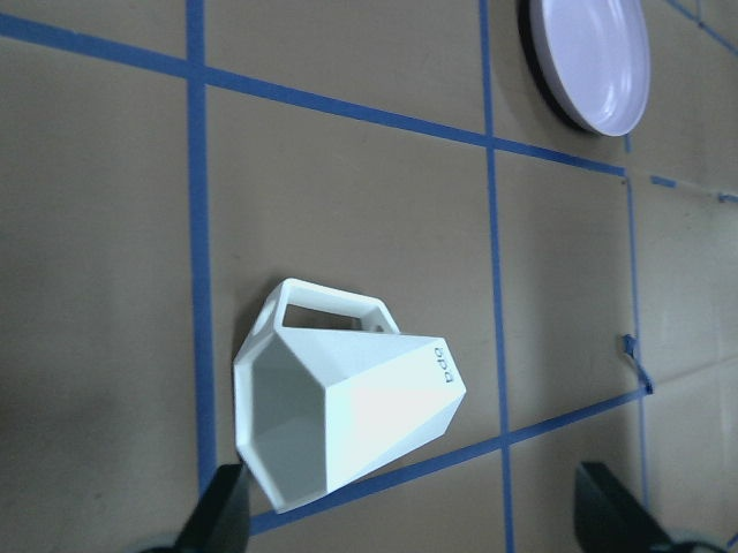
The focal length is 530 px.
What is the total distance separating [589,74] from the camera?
528mm

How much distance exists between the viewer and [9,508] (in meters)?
0.214

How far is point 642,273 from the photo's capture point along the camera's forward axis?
0.594 metres

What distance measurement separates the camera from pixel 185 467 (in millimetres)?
260

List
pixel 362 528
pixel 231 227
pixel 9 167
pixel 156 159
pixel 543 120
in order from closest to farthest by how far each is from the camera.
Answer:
1. pixel 9 167
2. pixel 156 159
3. pixel 231 227
4. pixel 362 528
5. pixel 543 120

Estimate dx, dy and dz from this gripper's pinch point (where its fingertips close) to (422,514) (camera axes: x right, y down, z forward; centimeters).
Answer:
(2.2, 10.1, 20.0)

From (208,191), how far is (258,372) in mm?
97

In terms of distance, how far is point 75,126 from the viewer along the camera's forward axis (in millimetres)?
238

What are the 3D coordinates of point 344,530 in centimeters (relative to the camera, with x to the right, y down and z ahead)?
(-1.7, 15.0, 31.9)

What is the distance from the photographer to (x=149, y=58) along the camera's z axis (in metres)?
0.260

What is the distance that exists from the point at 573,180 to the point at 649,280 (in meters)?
0.181

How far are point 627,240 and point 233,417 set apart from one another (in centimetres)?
47.1

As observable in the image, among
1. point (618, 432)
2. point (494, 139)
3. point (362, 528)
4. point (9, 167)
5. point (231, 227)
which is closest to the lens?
point (9, 167)

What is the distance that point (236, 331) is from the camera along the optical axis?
0.926 feet

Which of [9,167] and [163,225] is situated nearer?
[9,167]

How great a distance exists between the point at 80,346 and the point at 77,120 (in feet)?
0.331

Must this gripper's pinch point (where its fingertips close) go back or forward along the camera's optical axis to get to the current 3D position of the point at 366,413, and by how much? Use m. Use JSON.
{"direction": "forward", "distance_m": 0.083}

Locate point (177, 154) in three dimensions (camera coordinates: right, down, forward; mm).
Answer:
(-97, -62, 267)

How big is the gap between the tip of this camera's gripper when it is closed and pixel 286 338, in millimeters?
106

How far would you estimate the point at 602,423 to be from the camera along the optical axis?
52.2cm

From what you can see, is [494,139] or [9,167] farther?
[494,139]

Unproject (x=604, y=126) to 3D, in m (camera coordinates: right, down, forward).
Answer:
(0.230, -0.151, 0.529)

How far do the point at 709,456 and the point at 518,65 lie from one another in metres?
0.572

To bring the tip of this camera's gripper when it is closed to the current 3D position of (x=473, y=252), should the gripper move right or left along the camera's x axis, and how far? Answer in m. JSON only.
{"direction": "right", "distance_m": 0.065}

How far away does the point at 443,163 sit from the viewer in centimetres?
39.3

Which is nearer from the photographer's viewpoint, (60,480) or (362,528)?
(60,480)

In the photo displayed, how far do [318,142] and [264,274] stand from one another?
89 mm
